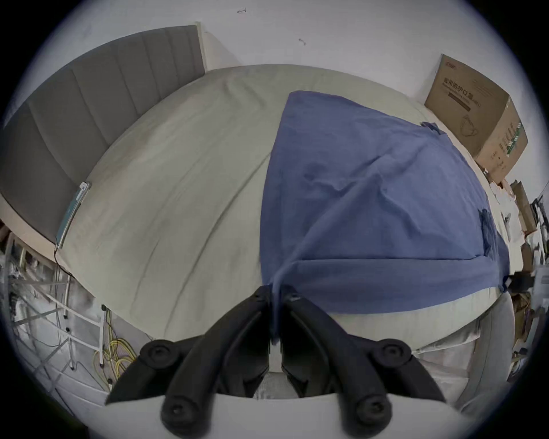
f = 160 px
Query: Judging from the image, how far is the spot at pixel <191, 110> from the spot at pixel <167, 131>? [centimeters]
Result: About 9.8 cm
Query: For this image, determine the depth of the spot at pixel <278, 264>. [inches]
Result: About 5.5 in
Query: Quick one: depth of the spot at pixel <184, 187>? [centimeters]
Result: About 18.4 cm
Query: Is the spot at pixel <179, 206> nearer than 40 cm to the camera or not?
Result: Yep
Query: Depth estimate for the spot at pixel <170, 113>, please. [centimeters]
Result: About 32.0 cm
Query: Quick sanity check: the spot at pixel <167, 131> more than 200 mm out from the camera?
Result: Yep
